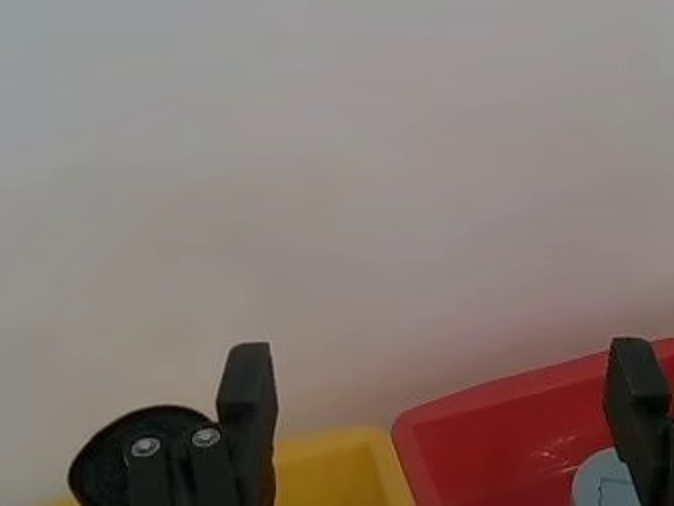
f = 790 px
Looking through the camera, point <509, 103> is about 36 centimeters away.
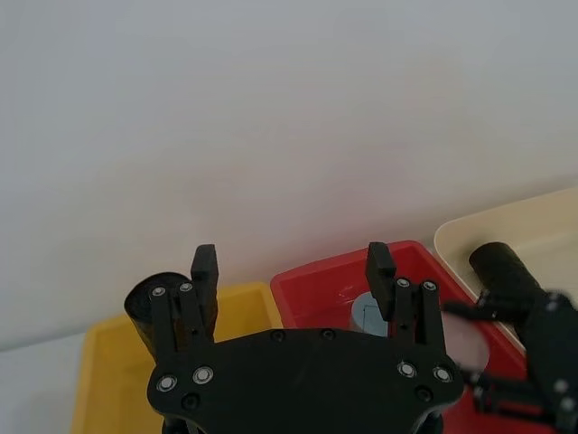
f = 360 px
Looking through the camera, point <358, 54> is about 32 centimeters away.
